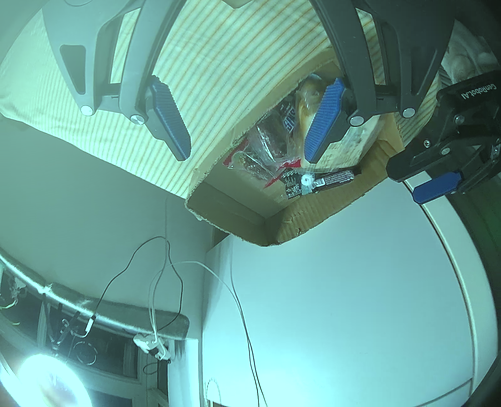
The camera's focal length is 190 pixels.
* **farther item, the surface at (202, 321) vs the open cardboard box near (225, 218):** the surface at (202, 321)
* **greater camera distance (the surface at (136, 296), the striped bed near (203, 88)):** the surface at (136, 296)
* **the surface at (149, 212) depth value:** 60.1cm
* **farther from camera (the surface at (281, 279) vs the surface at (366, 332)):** the surface at (281, 279)
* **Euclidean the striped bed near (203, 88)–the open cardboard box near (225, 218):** 18.1cm
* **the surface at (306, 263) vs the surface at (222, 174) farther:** the surface at (306, 263)
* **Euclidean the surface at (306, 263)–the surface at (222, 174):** 22.2cm
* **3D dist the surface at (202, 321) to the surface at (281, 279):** 33.2cm
